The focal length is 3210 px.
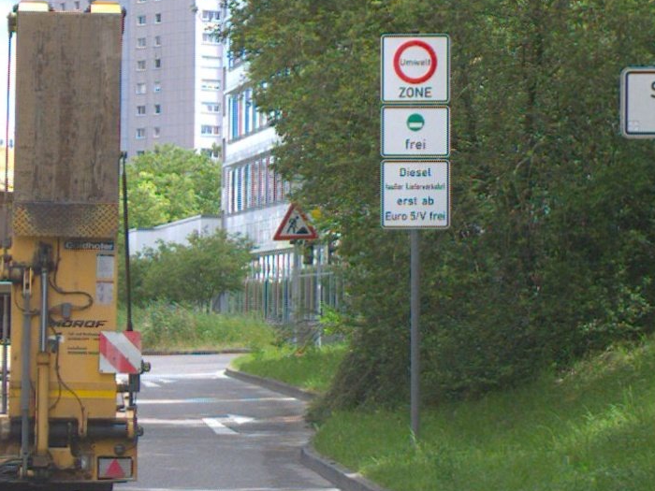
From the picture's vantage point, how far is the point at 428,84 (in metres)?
28.1

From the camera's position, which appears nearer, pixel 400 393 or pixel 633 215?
pixel 633 215

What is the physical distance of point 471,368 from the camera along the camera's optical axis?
32110 mm

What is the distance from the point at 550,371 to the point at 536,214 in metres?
1.65

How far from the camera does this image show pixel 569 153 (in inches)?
1352

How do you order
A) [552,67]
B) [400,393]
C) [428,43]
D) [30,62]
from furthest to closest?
[400,393]
[552,67]
[428,43]
[30,62]

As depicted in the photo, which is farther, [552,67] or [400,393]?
[400,393]

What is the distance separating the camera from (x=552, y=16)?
3120 cm

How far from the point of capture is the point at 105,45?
2112 centimetres

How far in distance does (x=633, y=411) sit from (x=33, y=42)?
7.44 m

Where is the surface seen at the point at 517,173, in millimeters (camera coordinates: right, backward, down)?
(2002, -34082, -754)

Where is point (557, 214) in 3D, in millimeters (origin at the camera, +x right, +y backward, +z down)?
(2256, -31751, -300)

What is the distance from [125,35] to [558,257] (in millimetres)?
13356

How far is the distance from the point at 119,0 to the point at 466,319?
12218 mm

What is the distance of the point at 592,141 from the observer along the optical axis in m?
31.6

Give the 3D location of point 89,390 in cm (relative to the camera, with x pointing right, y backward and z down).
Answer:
(-157, -2109, 95)

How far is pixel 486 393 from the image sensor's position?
33.0m

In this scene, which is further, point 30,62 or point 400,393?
point 400,393

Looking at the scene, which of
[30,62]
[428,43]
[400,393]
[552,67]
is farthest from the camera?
[400,393]

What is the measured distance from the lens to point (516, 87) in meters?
30.8

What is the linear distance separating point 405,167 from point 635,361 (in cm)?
473

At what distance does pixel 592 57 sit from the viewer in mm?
32202

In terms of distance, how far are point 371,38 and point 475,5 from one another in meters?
2.26
